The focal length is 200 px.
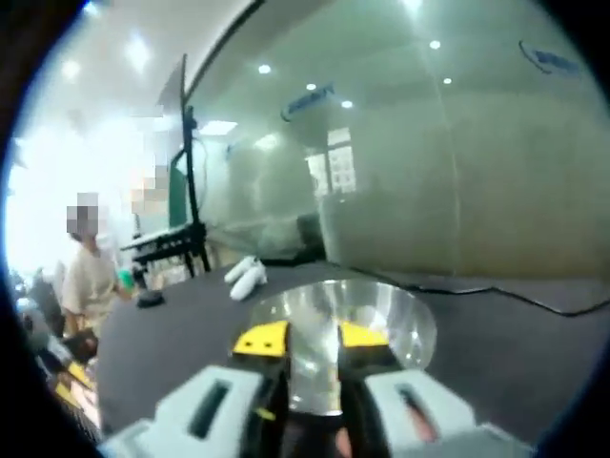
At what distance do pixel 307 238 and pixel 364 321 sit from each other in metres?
0.51

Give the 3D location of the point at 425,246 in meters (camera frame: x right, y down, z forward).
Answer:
(0.267, 0.038, 0.428)

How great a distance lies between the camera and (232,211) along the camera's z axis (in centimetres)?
102.2

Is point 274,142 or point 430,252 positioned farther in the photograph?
point 274,142

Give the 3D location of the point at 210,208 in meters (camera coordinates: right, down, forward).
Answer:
(-0.702, -0.151, 1.220)

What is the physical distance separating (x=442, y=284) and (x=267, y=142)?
0.73 m

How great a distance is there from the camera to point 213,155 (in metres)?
1.04

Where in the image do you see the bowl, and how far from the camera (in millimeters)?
(399,315), 191 millimeters

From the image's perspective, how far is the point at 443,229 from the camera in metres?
0.38

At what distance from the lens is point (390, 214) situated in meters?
0.48

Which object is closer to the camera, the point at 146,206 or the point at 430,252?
the point at 430,252

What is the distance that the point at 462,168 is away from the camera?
1.042 feet

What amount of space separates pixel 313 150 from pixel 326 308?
1.609ft

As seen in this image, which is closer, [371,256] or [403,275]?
[403,275]

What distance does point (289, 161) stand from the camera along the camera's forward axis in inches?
26.08

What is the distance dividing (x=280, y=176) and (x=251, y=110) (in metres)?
0.36

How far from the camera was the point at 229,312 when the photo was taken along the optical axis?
1.222ft

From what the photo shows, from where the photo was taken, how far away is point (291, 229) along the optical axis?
2.437ft
